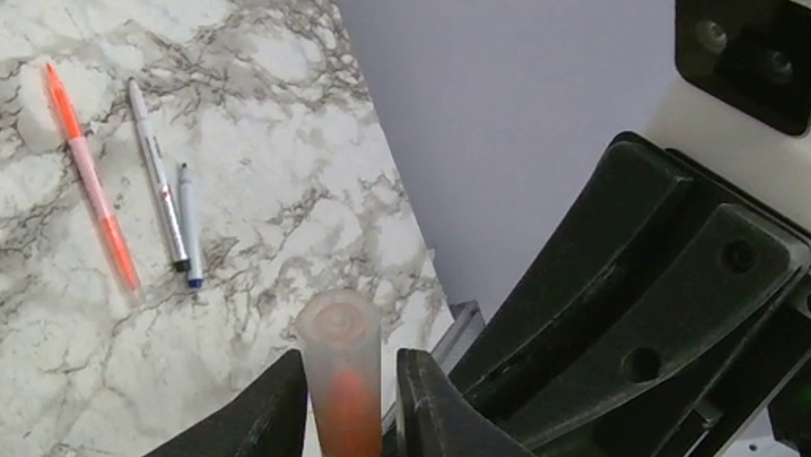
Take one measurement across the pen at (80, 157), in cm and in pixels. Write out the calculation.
Physical size ≈ 13.8 cm
Edge pixels: (45, 64), (132, 289)
Size in pixels = √((132 - 45)² + (289 - 64)²) = 241 px
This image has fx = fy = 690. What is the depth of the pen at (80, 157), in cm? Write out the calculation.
Distance = focal length × physical size / size in pixels = 690 × 13.8 / 241 = 39.5 cm
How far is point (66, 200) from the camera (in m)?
0.385
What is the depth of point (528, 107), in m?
0.714
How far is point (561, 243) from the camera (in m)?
0.179
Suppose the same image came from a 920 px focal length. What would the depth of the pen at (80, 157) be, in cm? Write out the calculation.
Distance = focal length × physical size / size in pixels = 920 × 13.8 / 241 = 52.7 cm
